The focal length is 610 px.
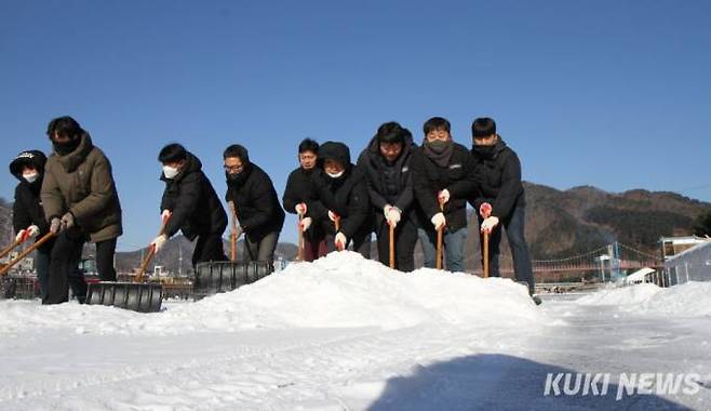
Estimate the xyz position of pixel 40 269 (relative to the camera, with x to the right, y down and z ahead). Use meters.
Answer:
(-3.22, 0.66, 6.21)

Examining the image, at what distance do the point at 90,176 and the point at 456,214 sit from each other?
3.69 m

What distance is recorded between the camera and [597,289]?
2164 inches

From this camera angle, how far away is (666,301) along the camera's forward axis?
6.38m

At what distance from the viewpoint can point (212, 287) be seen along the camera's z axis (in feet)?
20.7

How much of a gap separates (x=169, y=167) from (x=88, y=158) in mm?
881

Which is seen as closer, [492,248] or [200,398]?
[200,398]

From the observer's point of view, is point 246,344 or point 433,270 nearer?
point 246,344

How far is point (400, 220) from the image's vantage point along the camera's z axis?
6.53 m

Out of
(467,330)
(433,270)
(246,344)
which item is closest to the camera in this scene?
(246,344)

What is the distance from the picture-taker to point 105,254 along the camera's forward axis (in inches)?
229

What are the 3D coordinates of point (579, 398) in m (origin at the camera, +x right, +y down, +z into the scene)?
(0.64, 0.55, 1.73)

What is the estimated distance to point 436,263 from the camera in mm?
6520

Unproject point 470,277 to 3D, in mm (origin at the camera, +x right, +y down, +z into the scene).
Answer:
(989, 618, 5219)

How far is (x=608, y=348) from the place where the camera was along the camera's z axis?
9.18 ft

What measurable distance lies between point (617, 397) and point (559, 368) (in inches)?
19.9

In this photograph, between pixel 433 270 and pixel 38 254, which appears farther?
pixel 38 254

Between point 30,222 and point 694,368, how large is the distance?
6.61 metres

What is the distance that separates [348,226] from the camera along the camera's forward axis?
251 inches

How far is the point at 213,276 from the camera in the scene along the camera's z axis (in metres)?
6.34

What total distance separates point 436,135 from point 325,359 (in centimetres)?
443

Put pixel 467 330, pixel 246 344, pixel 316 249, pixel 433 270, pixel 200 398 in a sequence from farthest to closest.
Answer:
1. pixel 316 249
2. pixel 433 270
3. pixel 467 330
4. pixel 246 344
5. pixel 200 398

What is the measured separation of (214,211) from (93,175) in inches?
55.8
